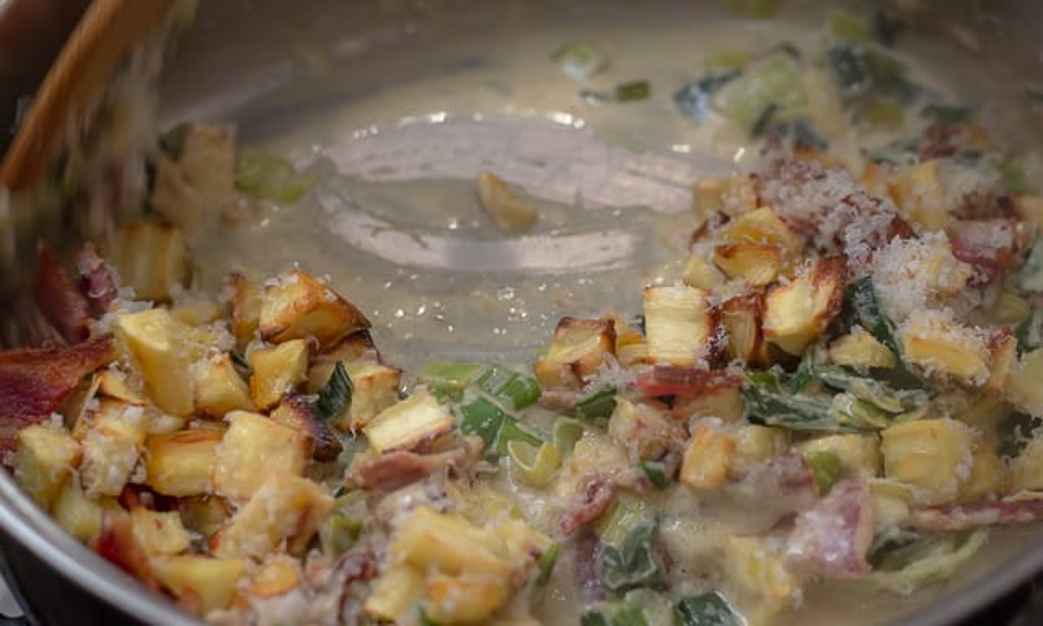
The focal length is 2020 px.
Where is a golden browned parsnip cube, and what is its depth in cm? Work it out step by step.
Position in the image: (274, 519)
Edges: (214, 551), (328, 491)
Span in the image = sqrt((328 - 214)^2 + (551 - 491)^2) = 129 px
True span: about 2.5 cm
Distance = focal length * true span / span in the image = 2020 * 2.5 / 129 = 39.1 cm
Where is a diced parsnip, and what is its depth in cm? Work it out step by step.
Position in the image: (450, 545)
Edges: (395, 533), (514, 566)
Span in the image = sqrt((514 - 395)^2 + (566 - 533)^2) = 123 px
True span: about 2.3 cm
Distance = focal length * true span / span in the image = 2020 * 2.3 / 123 = 37.8 cm
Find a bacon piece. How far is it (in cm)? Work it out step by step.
Position in the image: (403, 468)
Edges: (347, 478), (466, 457)
Span in the image = sqrt((466 - 347)^2 + (478 - 457)^2) = 121 px
True span: about 2.4 cm
Distance = focal length * true span / span in the image = 2020 * 2.4 / 121 = 40.1 cm
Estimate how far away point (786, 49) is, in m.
0.538
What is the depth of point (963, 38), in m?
0.524
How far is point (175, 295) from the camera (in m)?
0.463
